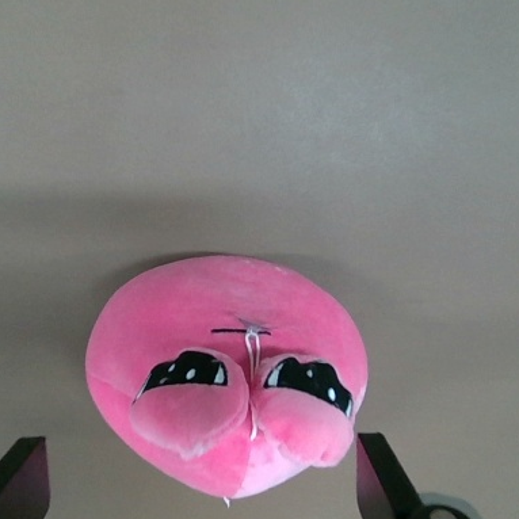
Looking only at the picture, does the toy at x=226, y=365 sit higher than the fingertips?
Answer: Yes
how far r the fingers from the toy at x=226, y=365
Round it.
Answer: About 0.10 m
